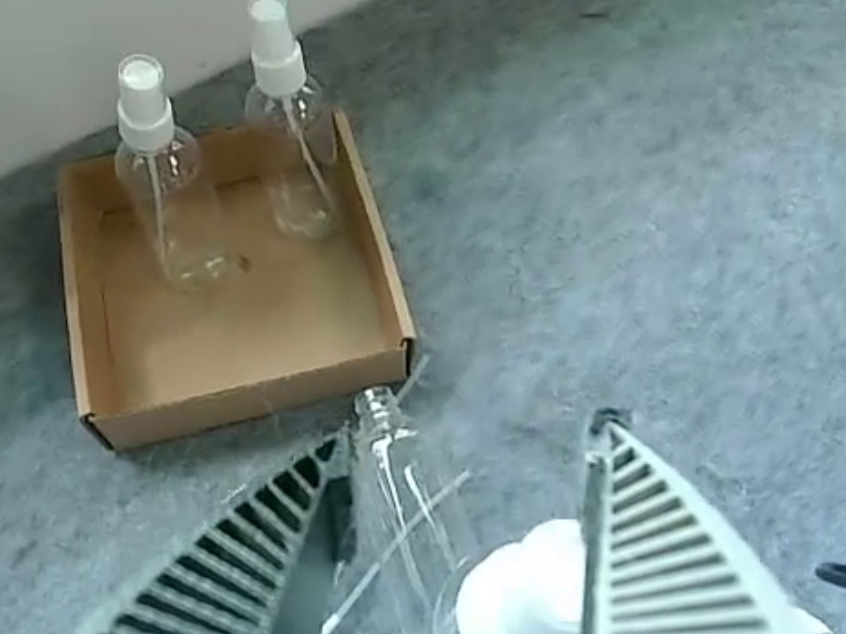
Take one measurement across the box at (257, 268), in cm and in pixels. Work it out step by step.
True size ~ 15.5 cm
Endpoints: (67, 314), (386, 237)
Size in the image = sqrt((386 - 67)**2 + (314 - 237)**2) = 328 px
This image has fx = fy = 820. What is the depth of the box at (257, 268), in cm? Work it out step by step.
Depth = focal length * true size / size in the image = 820 * 15.5 / 328 = 38.8 cm
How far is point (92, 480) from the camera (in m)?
0.391
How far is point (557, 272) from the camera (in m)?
0.438
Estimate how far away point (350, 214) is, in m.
0.449
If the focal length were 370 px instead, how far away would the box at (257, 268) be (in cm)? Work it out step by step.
Depth = focal length * true size / size in the image = 370 * 15.5 / 328 = 17.5 cm
